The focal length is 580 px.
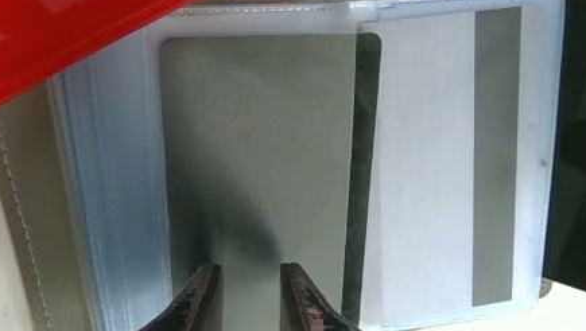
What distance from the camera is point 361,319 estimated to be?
168 mm

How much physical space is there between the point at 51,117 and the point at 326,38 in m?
0.066

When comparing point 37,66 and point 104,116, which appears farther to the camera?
point 104,116

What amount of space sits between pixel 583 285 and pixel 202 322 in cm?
12.4

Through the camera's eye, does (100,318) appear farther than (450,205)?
No

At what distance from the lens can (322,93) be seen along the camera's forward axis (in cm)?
14.5

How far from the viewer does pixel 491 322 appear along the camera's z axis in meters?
0.212

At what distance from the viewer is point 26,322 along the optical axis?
134 mm

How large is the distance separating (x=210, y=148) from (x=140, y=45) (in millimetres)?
28

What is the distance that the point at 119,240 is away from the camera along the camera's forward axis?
0.433 feet

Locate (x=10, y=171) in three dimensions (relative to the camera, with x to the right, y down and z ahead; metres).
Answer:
(-0.062, 0.001, 0.124)

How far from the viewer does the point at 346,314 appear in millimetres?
165

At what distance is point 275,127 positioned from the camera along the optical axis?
0.464ft

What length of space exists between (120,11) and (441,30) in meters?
0.088

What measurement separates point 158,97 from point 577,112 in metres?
0.117

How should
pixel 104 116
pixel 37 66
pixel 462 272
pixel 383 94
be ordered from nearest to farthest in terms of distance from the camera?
pixel 37 66
pixel 104 116
pixel 383 94
pixel 462 272

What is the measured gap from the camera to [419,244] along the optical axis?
0.551ft

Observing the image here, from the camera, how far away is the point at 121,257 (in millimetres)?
133

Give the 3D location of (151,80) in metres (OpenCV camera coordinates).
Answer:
(-0.031, -0.019, 0.127)

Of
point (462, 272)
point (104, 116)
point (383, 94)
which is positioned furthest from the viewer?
point (462, 272)

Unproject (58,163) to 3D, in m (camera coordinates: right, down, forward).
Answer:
(-0.052, 0.000, 0.126)

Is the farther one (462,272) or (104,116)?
(462,272)

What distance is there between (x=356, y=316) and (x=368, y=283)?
1.1cm
